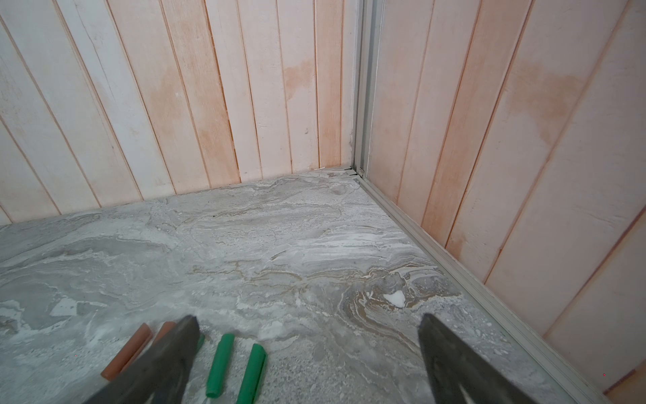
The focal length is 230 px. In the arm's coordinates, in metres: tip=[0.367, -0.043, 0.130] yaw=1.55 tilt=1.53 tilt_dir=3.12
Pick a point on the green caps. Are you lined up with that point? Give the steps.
Green caps: pixel (220, 364)
Going straight down, the gripper lands: below the picture
Error right in the picture ≈ -0.084 m
Error up in the picture ≈ 0.043 m
Picture right, in the arm's axes = (cos(yaw), sin(yaw)) = (cos(1.55), sin(1.55)) = (0.021, 1.000)
Picture up, in the arm's axes = (-sin(yaw), cos(yaw)) = (-1.000, 0.021)
Move = error right × picture right + error up × picture up = -0.084 × (0.021, 1.000) + 0.043 × (-1.000, 0.021) = (-0.045, -0.083) m
Goal = tip + move = (0.367, -0.043) + (-0.045, -0.083) = (0.322, -0.126) m
Distance to move = √((-0.045)² + (-0.083)²) = 0.094 m
Lined up (within 0.02 m)? 0.094 ≥ 0.02, so no
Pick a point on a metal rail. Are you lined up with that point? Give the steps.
Metal rail: pixel (436, 245)
Going straight down, the gripper lands: below the picture
Error right in the picture ≈ 0.167 m
Error up in the picture ≈ 0.192 m
Picture right, in the arm's axes = (cos(yaw), sin(yaw)) = (cos(1.55), sin(1.55)) = (0.021, 1.000)
Picture up, in the arm's axes = (-sin(yaw), cos(yaw)) = (-1.000, 0.021)
Move = error right × picture right + error up × picture up = 0.167 × (0.021, 1.000) + 0.192 × (-1.000, 0.021) = (-0.188, 0.171) m
Goal = tip + move = (0.367, -0.043) + (-0.188, 0.171) = (0.179, 0.128) m
Distance to move = √((-0.188)² + 0.171²) = 0.254 m
Lined up (within 0.02 m)? 0.254 ≥ 0.02, so no
